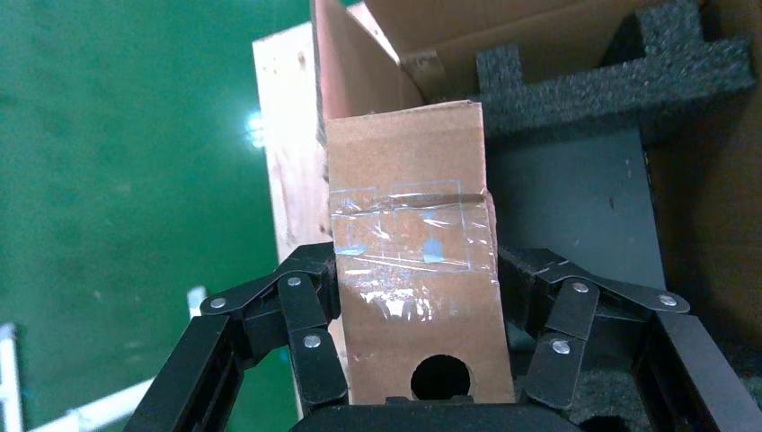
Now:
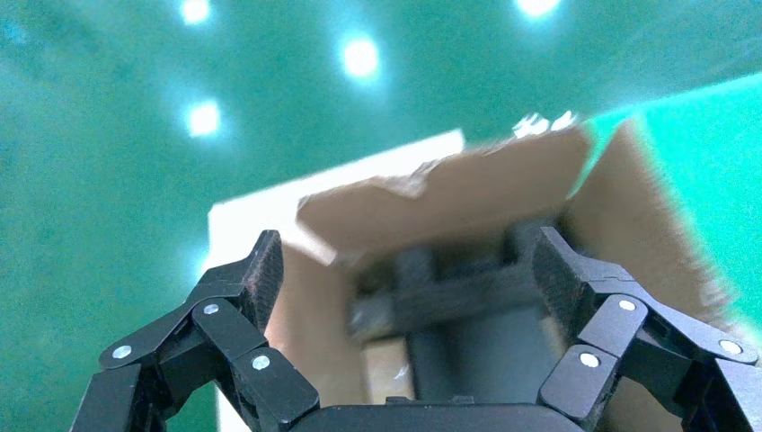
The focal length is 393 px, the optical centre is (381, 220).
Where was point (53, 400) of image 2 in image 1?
[154, 205]
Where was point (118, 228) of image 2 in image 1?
[191, 35]
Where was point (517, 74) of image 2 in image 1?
out of view
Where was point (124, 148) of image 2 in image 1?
out of view
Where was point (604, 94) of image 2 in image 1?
out of view
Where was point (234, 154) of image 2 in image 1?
out of view
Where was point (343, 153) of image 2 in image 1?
out of view
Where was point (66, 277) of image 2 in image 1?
[147, 89]
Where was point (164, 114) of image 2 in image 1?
out of view
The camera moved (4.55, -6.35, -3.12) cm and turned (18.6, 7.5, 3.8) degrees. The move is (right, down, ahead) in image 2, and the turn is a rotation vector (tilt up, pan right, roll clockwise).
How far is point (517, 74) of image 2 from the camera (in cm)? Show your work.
Same point in image 1: out of view, so can't triangulate
Depth ≈ 48.6 cm
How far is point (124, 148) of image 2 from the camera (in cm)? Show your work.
Same point in image 1: out of view, so can't triangulate
Depth ≈ 56.7 cm
